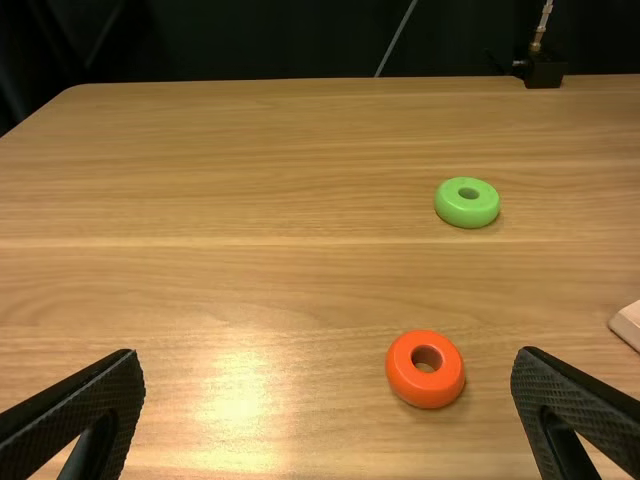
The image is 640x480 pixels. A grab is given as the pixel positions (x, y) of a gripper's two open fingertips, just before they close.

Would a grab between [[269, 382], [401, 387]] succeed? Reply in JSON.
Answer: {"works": false, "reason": "finger_hits_object"}

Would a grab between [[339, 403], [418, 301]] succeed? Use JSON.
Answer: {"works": false, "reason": "slips"}

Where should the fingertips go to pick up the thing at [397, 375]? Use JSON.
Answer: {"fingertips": [[368, 356], [480, 397]]}

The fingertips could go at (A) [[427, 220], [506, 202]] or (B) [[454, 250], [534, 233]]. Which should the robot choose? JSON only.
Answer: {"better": "A", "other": "misses"}

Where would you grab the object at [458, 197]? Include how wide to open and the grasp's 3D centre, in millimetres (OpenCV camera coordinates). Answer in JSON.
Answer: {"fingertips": [[421, 198], [510, 218]], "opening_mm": 74, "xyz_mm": [120, -25, 331]}

